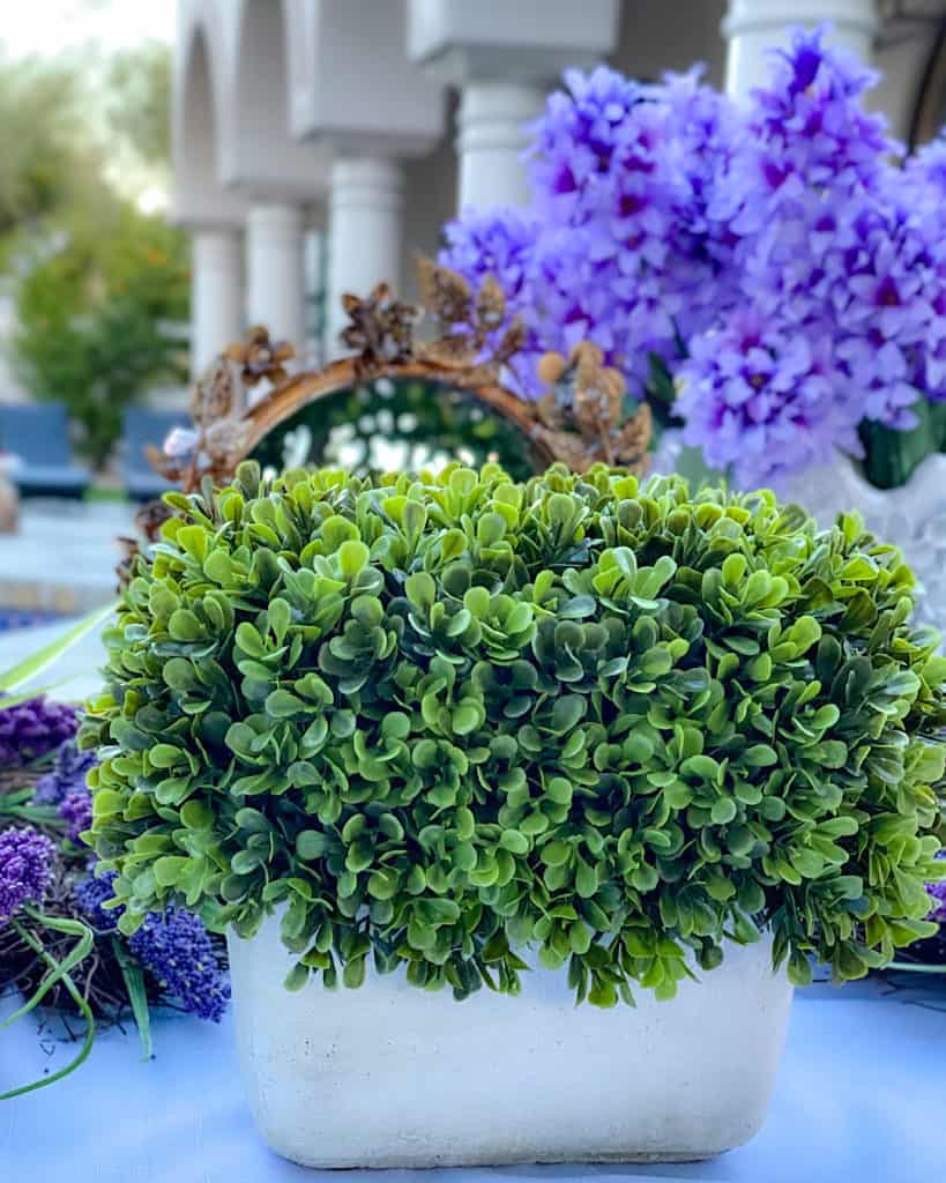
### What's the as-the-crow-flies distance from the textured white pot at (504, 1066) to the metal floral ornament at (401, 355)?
Estimated: 0.494 m.

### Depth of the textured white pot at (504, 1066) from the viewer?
I'd estimate 0.792 m.

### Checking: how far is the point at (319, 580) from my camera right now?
The camera is 0.758 m from the point at (319, 580).

